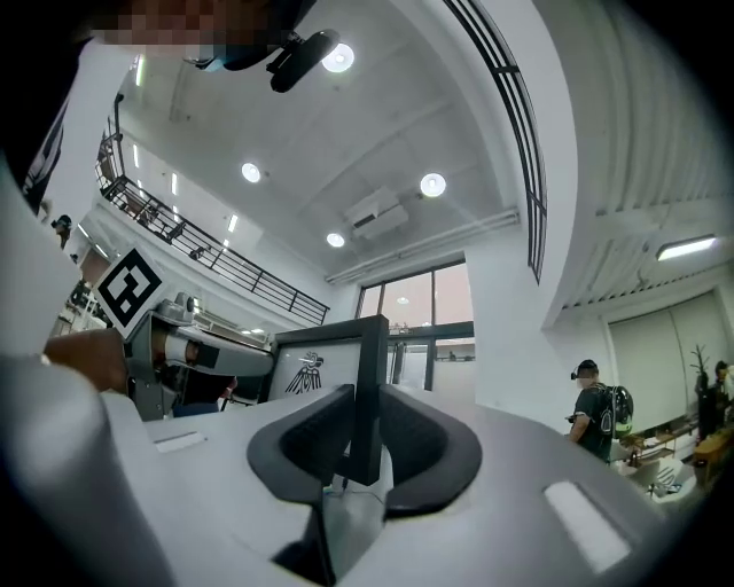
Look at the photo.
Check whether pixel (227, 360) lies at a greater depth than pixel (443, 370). No
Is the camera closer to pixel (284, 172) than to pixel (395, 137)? No
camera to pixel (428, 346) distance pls 12.1 ft
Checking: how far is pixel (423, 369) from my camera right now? 11.5 ft
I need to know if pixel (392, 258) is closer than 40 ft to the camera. Yes
